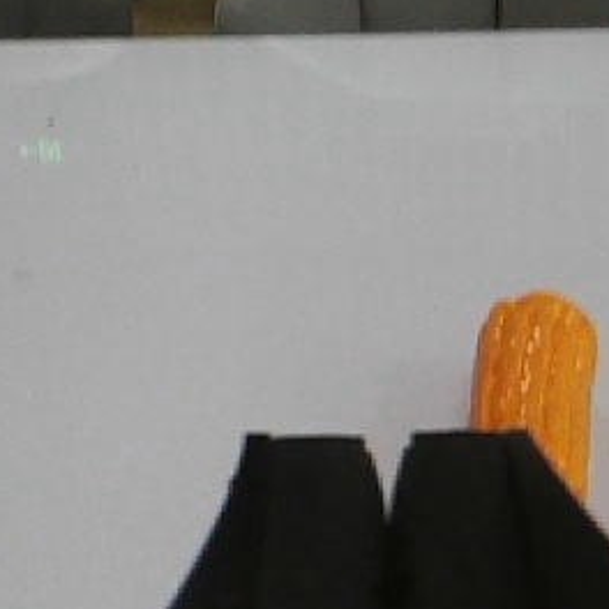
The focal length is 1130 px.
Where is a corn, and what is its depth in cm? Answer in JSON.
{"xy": [540, 340], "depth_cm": 41.2}
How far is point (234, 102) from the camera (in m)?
0.786
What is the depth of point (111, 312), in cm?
53.0
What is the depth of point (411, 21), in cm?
105.5
